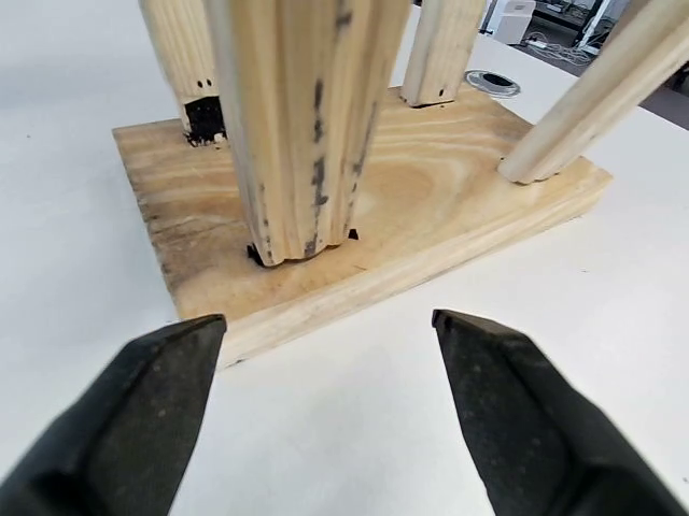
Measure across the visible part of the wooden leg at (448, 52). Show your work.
Real size ≈ 4.2 cm
Edges: (413, 44), (468, 58)
Size in pixels = √((468 − 413)² + (58 − 44)²) = 57 px
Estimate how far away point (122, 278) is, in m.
0.160
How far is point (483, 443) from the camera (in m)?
0.074
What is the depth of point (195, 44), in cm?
15.6
